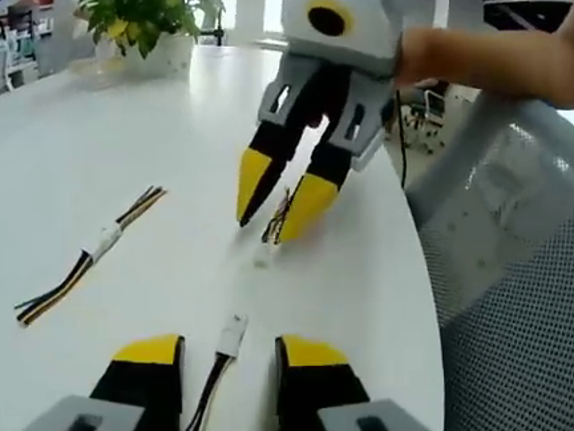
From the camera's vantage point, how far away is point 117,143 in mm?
292

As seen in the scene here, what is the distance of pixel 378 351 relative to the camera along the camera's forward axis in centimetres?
14.4

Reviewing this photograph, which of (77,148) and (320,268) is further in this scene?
(77,148)

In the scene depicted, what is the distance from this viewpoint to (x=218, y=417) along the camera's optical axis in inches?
3.99

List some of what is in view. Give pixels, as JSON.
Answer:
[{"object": "mesh chair", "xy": [557, 276]}]

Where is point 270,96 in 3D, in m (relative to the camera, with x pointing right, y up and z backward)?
(-0.010, 0.084, -0.187)

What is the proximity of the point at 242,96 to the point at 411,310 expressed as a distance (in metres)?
0.48

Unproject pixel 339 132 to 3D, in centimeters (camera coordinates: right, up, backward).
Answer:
(3.5, 5.2, -17.2)

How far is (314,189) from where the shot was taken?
0.557 feet

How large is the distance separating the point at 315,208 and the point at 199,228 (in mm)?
88

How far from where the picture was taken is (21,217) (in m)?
0.16

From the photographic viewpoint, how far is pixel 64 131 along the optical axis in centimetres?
30.7

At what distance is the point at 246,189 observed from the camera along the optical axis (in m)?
0.18

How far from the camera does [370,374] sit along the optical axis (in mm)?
132

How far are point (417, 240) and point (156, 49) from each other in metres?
0.68

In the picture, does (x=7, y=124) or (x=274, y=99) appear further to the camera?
(x=7, y=124)

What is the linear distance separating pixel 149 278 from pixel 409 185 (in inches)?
11.38

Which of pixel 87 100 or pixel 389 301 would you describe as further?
pixel 87 100
